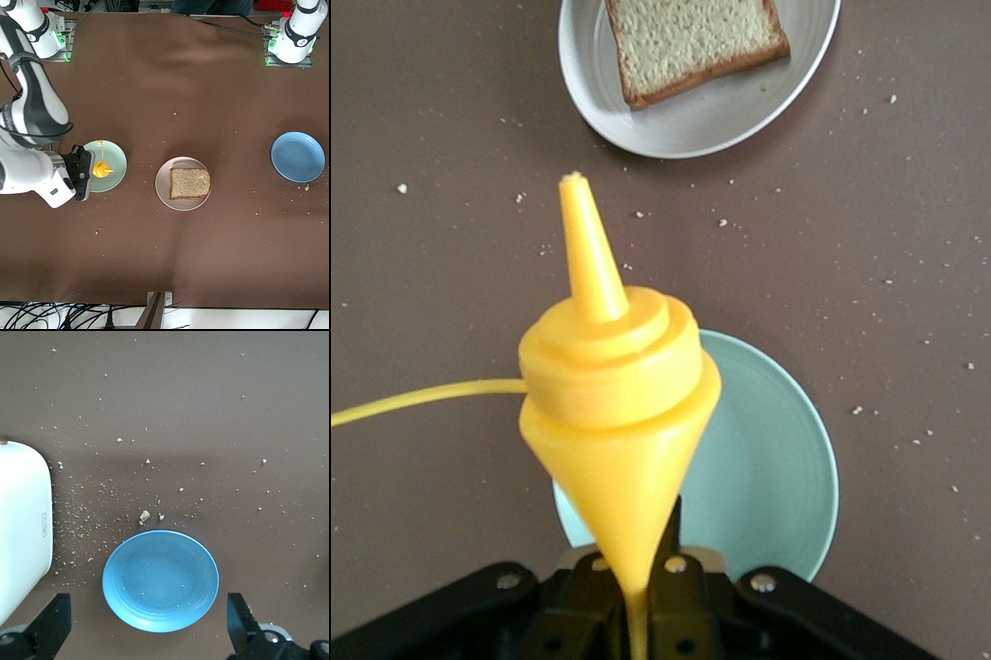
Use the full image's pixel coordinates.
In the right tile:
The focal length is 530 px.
Q1. Please verify whether the lens is less than 9 inches from the beige plate located at x=700, y=117. True or false?
A1. False

Q2. Distance, the spot at pixel x=946, y=371 to the beige plate located at x=700, y=117? (Unit: inches) Digits only.
A2. 9.2

Q3. What's the distance to the bottle located at x=616, y=398 from the camera position? (Unit: inches) Digits only.
A3. 4.0

Q4. Seen from the camera, which is farther off, the toast located at x=694, y=41 or the spot at pixel x=683, y=369?
A4. toast located at x=694, y=41

Q5. For the spot at pixel x=672, y=236 and the spot at pixel x=946, y=371, whose distance to the camera is larger?
A5. spot at pixel x=672, y=236

Q6. Identify the one closer to the camera: the spot at pixel x=833, y=417 or the spot at pixel x=609, y=40.
A6. spot at pixel x=833, y=417

Q7. Estimate the distance that separates the bottle located at x=616, y=398 and the spot at pixel x=344, y=271. (Unit: inches) Digits only.
A7. 19.7

